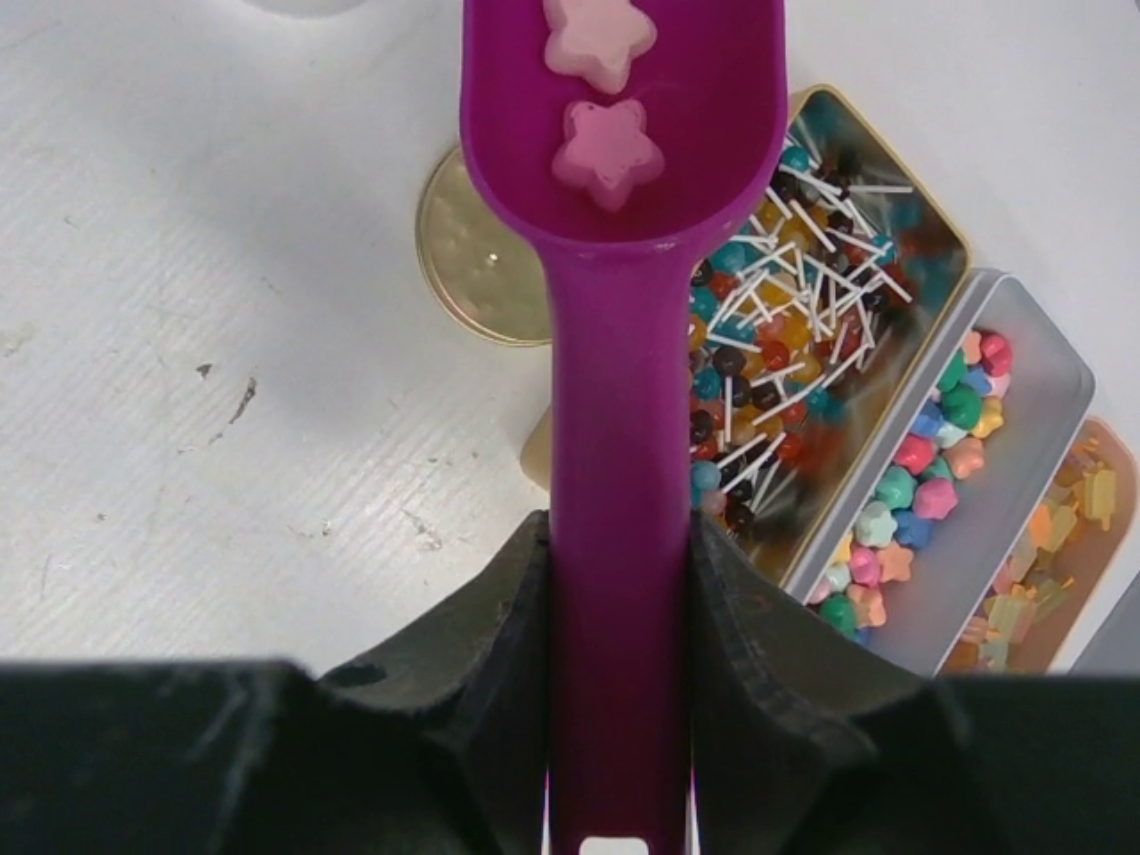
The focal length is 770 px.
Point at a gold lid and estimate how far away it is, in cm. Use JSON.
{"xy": [483, 271], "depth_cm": 28.6}
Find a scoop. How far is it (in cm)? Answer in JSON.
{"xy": [618, 257], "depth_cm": 12.0}
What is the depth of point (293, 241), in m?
0.266
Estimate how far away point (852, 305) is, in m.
0.353
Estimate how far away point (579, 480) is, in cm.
12.0
